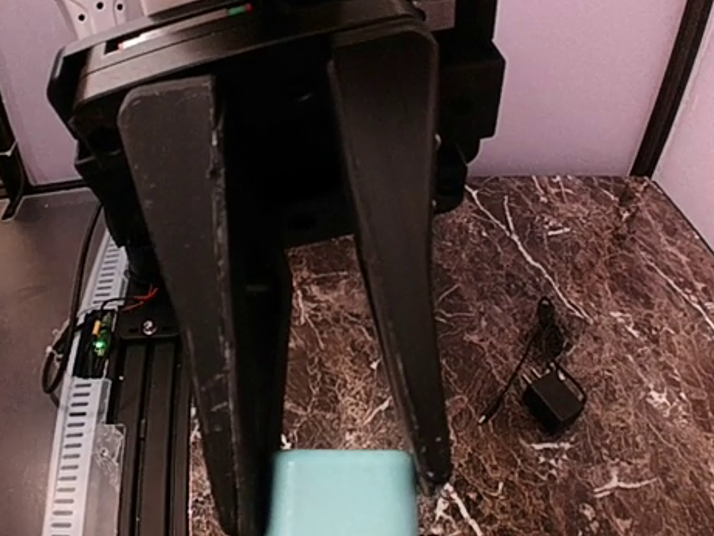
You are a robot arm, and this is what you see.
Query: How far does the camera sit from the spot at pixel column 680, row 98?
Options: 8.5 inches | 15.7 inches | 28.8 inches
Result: 28.8 inches
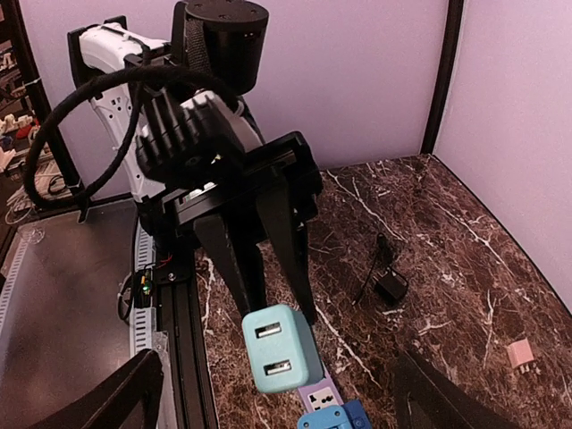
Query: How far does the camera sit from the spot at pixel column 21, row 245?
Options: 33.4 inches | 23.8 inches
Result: 23.8 inches
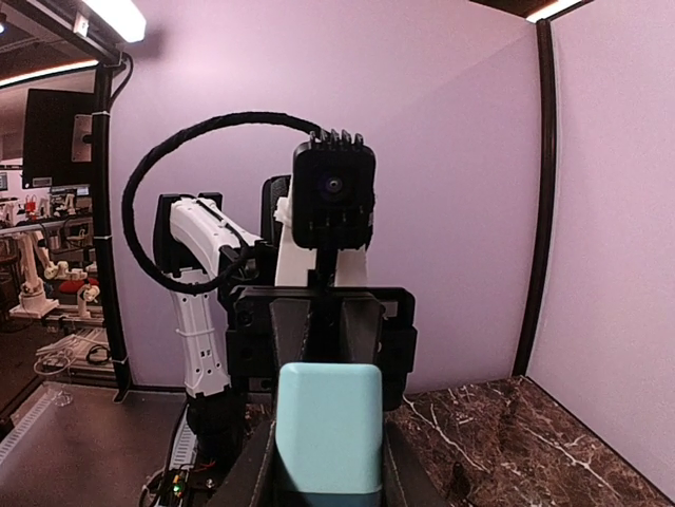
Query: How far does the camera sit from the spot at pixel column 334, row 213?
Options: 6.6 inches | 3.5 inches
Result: 6.6 inches
